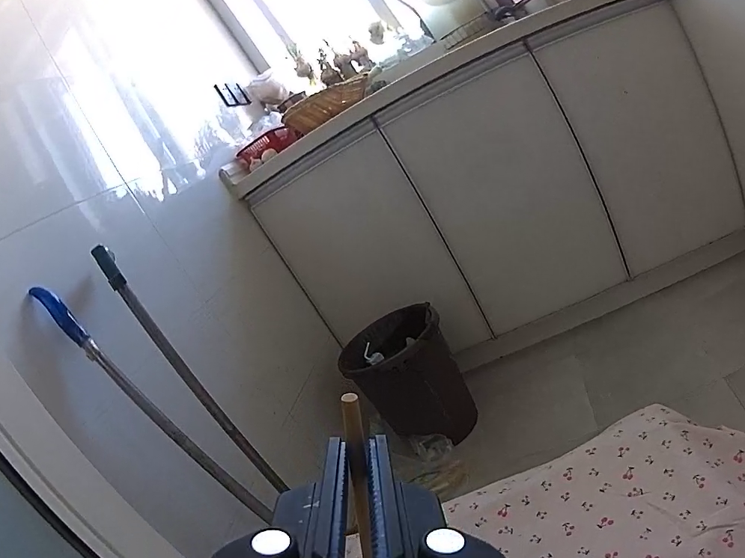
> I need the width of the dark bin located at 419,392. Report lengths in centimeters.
21.2 cm
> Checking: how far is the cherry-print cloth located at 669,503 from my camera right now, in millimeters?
368 mm
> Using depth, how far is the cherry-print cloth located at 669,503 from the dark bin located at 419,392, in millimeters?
664 mm
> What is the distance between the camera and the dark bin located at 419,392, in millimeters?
1005 mm
